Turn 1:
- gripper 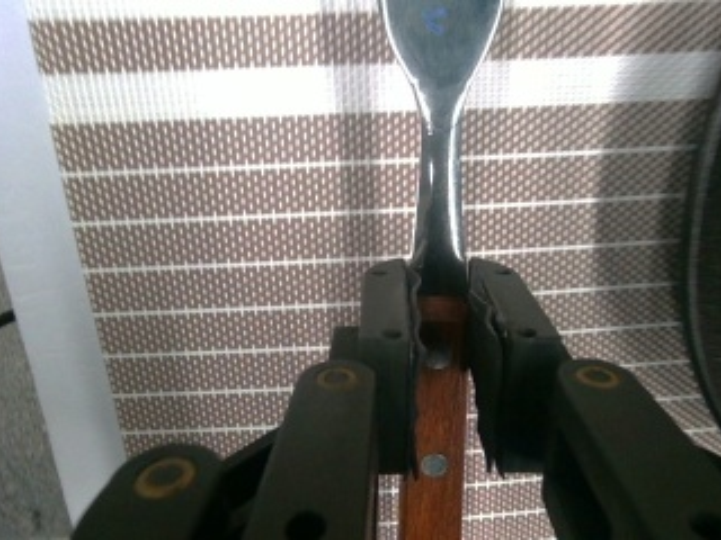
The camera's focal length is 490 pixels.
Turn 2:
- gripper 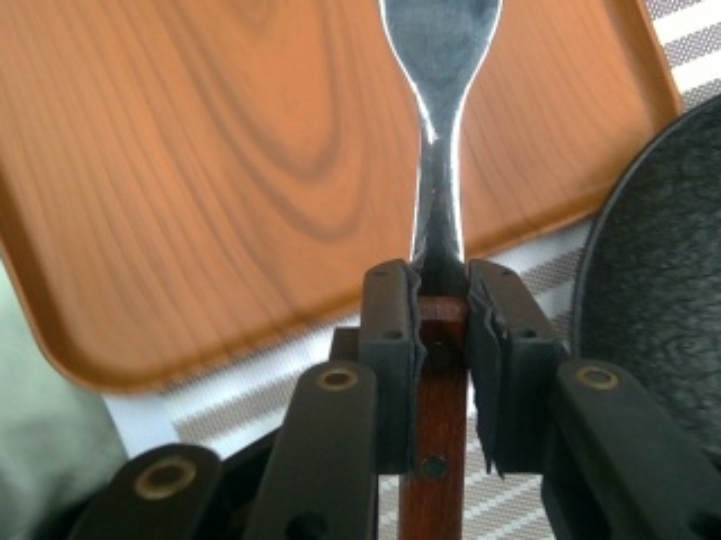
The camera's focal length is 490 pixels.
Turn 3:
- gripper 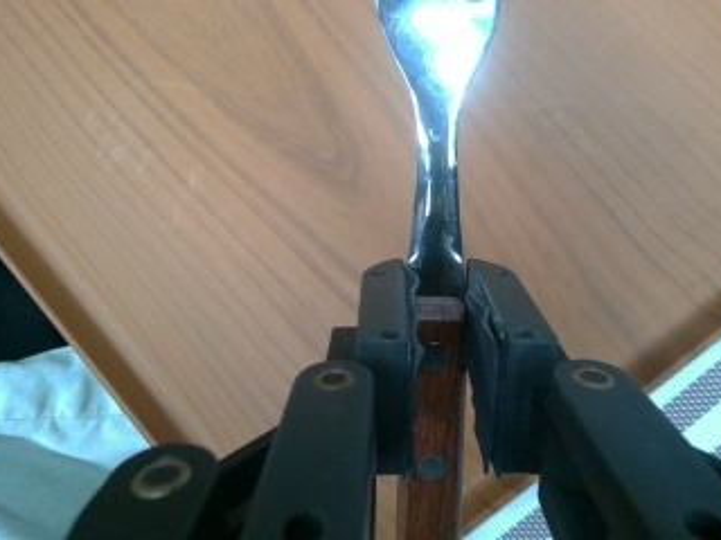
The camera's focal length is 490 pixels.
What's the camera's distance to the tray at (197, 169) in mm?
about 192 mm
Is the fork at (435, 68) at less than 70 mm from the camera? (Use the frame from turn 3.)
no
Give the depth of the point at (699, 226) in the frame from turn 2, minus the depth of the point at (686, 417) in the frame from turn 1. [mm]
41 mm
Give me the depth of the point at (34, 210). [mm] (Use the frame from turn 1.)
about 129 mm
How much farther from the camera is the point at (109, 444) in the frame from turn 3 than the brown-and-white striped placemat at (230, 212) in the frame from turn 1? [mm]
95 mm
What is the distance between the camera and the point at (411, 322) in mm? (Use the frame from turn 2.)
about 83 mm
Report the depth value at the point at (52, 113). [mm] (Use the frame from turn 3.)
about 201 mm
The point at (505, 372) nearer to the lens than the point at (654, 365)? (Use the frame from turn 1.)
yes
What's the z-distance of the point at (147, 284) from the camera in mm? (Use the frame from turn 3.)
about 196 mm
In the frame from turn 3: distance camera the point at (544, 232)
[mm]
about 171 mm
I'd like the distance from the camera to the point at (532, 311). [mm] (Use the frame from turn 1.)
about 82 mm
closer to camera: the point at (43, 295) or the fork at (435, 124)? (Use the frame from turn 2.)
the fork at (435, 124)
